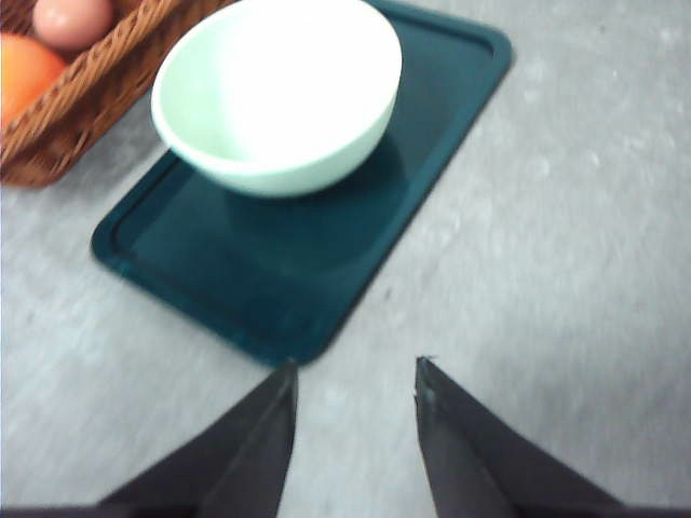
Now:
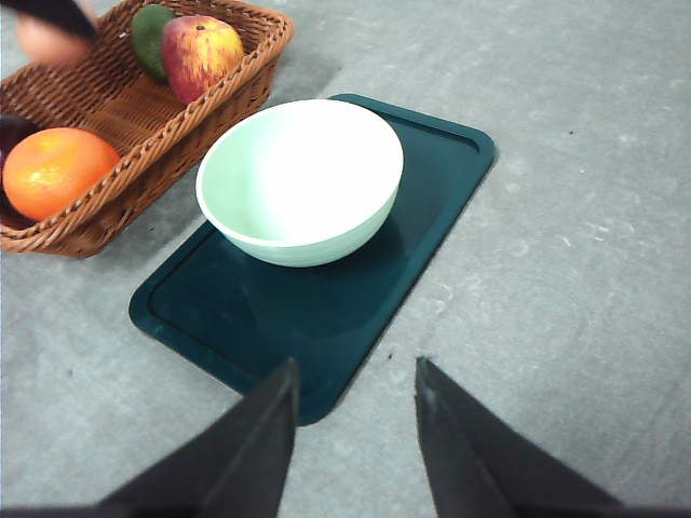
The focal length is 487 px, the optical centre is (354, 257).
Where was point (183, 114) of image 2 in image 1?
[135, 14]
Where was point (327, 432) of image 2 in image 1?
[319, 376]
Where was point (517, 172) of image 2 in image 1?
[538, 77]
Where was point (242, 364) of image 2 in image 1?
[220, 306]
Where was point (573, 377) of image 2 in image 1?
[598, 315]
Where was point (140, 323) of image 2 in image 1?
[105, 261]
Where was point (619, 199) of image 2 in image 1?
[657, 107]
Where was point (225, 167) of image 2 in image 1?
[189, 76]
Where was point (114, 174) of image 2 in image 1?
[57, 88]
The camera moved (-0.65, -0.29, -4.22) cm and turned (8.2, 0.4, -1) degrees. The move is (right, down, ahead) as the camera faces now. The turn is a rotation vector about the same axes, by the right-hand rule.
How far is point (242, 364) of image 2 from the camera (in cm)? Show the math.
In image 1: (220, 306)
Lens distortion: small
With the camera's turn undone = (220, 306) rotated by (-8.2, -0.4, 1) degrees = (211, 376)
Disparity in x = 211 - 242 = -31 px
Pixels from centre = 211 - 354 = -143 px
Depth = (focal length * move right - pixels from centre * move ahead) / disparity = (487 * (-0.65) - (-143) * (-4.22)) / (-31) = (-316.55 - 603.46) / (-31) = -920.01 / (-31) = 29.7 cm
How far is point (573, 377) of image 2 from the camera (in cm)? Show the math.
In image 1: (598, 315)
Lens distortion: small
With the camera's turn undone = (598, 315) rotated by (-8.2, -0.4, 1) degrees = (599, 391)
Disparity in x = 599 - 573 = 26 px
Pixels from centre = 599 - 354 = 245 px
Depth = (focal length * move right - pixels from centre * move ahead) / disparity = (487 * (-0.65) - 245 * (-4.22)) / 26 = (-316.55 - (-1033.9)) / 26 = 717.35 / 26 = 27.6 cm
